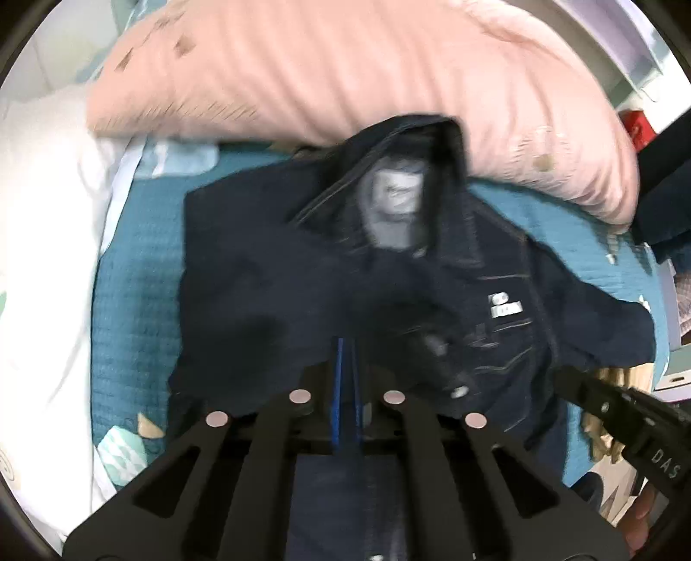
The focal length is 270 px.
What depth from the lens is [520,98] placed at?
0.191 m

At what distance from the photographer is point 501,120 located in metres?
0.214

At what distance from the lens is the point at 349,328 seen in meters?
0.230

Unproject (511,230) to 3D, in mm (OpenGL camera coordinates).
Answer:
(243, 74, -323)

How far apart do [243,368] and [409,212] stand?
237 millimetres

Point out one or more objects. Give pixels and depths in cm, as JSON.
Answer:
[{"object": "pink pillow", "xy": [345, 77], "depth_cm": 18.2}, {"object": "teal bedspread", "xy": [138, 281], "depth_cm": 20.6}, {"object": "dark denim jacket", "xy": [268, 302], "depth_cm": 22.1}]

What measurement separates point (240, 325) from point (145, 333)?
0.102m

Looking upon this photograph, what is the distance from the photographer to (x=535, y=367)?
0.256m

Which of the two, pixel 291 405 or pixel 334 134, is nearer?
pixel 291 405

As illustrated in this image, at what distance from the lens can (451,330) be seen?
0.251 m

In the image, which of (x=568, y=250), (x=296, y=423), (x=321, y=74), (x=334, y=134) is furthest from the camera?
(x=568, y=250)

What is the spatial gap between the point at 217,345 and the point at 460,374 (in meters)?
0.233

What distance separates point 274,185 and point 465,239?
0.221 metres

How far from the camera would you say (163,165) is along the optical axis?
250 millimetres

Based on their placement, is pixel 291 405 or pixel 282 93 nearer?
pixel 291 405

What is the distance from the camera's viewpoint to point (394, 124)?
0.220 metres

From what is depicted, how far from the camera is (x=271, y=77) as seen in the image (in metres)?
0.174

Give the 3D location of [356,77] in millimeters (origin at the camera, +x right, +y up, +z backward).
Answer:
(11, 180, -182)
